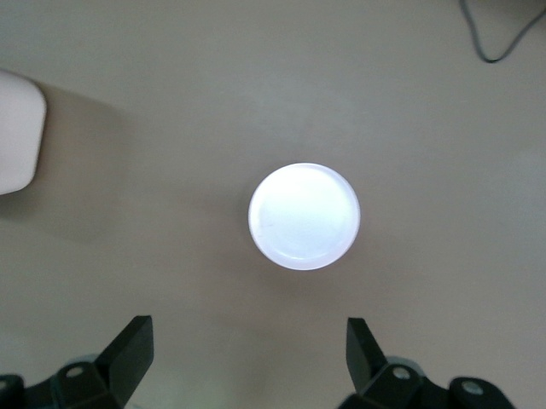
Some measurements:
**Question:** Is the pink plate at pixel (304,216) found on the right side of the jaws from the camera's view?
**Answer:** yes

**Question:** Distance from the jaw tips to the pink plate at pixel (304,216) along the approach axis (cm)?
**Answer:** 40.7 centimeters

